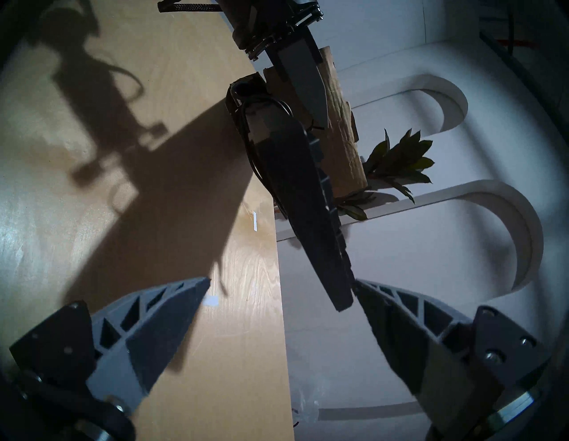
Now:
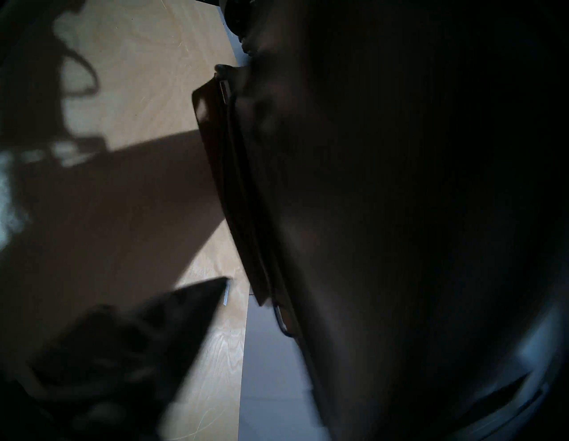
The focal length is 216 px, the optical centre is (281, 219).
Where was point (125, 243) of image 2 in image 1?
[167, 180]
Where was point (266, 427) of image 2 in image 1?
[313, 354]
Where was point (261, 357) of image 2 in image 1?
[299, 293]
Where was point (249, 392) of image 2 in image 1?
[293, 325]
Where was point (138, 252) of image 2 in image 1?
[178, 186]
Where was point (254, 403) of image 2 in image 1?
[299, 334]
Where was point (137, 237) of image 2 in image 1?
[175, 175]
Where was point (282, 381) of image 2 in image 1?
[321, 311]
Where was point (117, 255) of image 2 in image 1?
[163, 189]
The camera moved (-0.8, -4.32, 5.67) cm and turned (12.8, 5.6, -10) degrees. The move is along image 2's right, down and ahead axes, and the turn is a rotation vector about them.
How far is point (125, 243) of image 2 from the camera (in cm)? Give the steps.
In image 1: (167, 180)
Lens distortion: too large to triangulate
Depth by eye ≈ 20.3 cm
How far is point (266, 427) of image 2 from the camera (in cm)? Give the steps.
In image 1: (313, 354)
Lens distortion: too large to triangulate
Depth by eye ≈ 109.3 cm
